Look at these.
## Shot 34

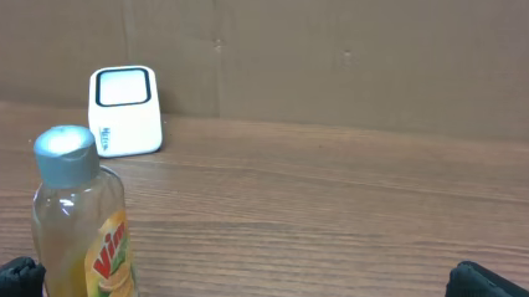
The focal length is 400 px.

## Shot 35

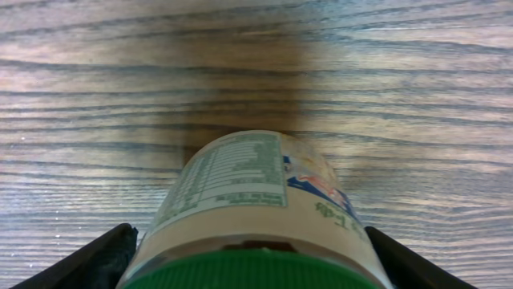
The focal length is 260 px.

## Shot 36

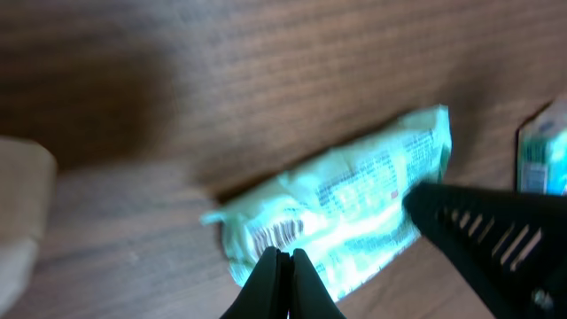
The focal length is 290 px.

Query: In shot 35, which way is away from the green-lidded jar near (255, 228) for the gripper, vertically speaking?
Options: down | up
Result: down
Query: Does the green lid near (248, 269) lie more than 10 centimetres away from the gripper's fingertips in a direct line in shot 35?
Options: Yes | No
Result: No
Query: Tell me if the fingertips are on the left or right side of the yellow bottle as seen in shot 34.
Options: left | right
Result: right
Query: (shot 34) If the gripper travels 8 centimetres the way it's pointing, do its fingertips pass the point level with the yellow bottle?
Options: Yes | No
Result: No
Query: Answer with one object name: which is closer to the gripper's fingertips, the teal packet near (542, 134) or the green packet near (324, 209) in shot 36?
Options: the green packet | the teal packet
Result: the green packet
